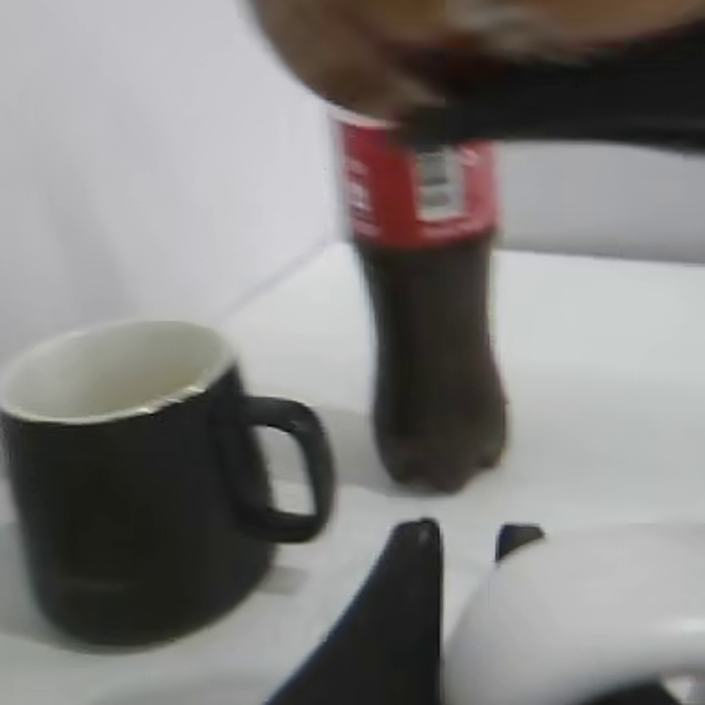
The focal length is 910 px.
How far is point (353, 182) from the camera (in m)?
0.344
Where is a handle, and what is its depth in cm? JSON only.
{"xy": [583, 616], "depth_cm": 6.9}
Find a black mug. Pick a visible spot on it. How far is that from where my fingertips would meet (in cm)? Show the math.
Where the fingertips would meet: at (466, 613), depth ≈ 12.0 cm
Black mug: at (154, 527), depth ≈ 29.9 cm
Ahead = object depth - fingertip depth = 29.9 - 12.0 = 17.9 cm
Right of the fingertips ≈ -9.8 cm
Down from the fingertips ≈ 2.5 cm
Total distance = sqrt(ahead^2 + right^2 + down^2) = sqrt(17.9^2 + (-9.8)^2 + 2.5^2) = 20.6 cm
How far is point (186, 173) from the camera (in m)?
0.527
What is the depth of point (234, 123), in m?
0.567
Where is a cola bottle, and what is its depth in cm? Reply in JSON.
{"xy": [422, 208], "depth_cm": 33.5}
